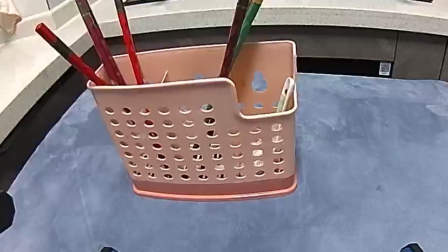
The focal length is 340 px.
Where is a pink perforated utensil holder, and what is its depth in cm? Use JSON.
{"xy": [199, 136], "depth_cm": 29.8}
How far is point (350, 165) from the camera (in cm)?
37.9
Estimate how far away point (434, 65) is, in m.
0.677
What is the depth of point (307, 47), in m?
0.693
